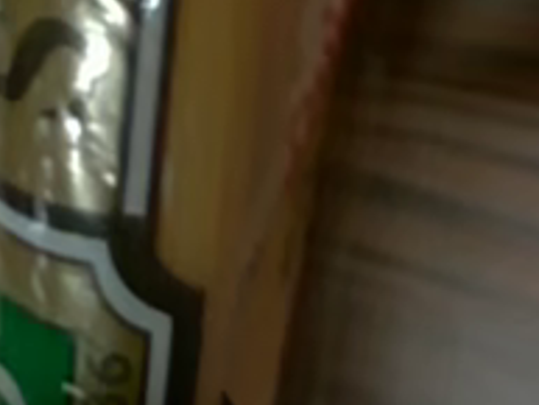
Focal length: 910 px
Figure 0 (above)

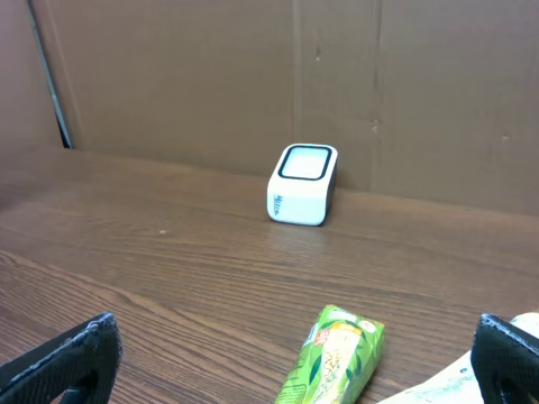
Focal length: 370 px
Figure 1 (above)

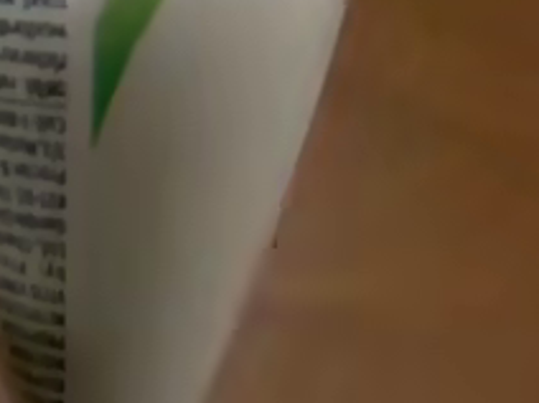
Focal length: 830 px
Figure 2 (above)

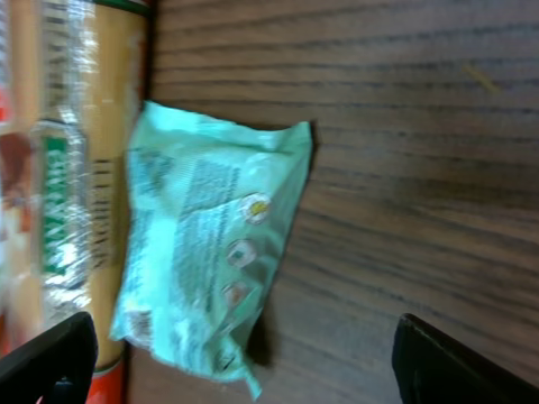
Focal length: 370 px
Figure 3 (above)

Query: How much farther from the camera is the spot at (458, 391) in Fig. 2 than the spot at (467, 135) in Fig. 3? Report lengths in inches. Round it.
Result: 9 inches
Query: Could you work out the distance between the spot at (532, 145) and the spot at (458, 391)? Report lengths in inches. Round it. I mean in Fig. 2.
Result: 4 inches
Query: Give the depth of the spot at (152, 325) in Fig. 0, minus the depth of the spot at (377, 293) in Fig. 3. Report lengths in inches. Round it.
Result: -4 inches
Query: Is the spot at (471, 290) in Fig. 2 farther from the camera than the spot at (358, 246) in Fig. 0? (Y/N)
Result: Y
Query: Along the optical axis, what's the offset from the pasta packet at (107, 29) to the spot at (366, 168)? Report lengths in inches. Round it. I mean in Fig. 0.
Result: 3 inches
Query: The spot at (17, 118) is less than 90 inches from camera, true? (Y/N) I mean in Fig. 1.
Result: Y
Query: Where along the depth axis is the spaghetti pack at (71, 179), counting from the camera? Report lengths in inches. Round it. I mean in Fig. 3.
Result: 6 inches
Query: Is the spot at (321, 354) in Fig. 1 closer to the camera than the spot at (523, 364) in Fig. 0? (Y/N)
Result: N
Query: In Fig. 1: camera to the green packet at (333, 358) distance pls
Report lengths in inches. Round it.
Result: 10 inches
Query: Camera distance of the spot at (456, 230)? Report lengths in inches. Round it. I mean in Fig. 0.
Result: 5 inches
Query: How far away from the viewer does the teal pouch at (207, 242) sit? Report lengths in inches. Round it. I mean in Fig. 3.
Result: 6 inches
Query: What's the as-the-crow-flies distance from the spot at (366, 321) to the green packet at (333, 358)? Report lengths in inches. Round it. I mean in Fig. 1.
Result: 2 inches
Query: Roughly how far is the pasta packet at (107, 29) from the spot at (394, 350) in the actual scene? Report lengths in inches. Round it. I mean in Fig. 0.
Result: 4 inches
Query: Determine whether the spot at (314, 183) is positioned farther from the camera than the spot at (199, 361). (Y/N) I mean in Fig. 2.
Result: Y
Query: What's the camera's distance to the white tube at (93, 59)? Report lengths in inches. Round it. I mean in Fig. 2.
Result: 2 inches
